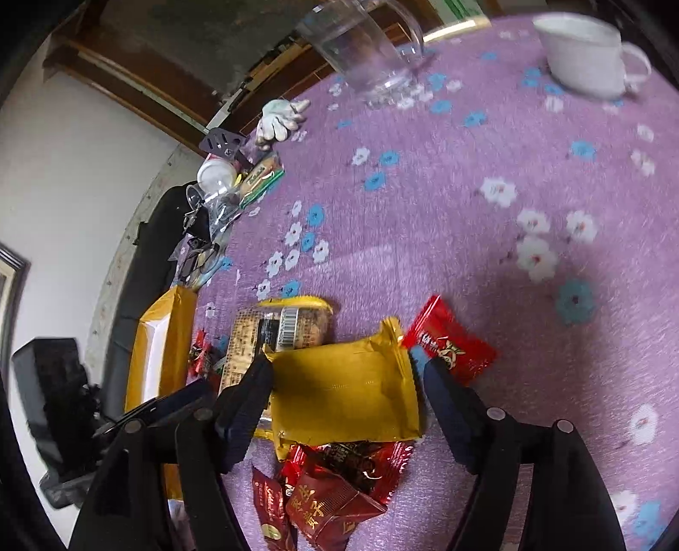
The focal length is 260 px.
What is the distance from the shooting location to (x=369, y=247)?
0.595 feet

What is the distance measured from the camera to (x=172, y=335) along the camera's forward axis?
30.2cm

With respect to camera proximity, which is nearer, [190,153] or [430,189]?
[430,189]

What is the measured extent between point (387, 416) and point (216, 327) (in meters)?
0.24

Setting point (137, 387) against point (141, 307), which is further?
point (141, 307)

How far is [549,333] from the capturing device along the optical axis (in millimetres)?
88

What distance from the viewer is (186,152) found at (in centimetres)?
151.8

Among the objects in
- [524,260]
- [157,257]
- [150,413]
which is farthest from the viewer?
[157,257]

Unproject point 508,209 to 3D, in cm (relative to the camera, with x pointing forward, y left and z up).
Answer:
(12.5, -9.6, 3.9)

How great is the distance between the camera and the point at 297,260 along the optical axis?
0.751 ft

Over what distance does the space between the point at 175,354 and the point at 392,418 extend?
0.31m

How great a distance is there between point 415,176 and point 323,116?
26.1 cm

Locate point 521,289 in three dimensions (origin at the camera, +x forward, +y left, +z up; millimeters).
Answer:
(105, -88, -6)

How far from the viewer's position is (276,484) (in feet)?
0.39

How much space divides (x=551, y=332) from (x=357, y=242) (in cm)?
14.0

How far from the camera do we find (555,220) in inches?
4.04

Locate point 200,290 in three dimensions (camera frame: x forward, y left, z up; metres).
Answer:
(0.365, 0.213, -0.020)

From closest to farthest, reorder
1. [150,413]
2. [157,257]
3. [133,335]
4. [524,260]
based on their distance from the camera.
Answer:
[524,260] → [150,413] → [133,335] → [157,257]

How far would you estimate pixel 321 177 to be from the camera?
0.27m

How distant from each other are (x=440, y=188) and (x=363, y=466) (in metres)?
0.17

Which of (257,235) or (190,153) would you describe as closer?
(257,235)

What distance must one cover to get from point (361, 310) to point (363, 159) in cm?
15.3

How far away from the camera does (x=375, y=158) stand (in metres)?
0.23
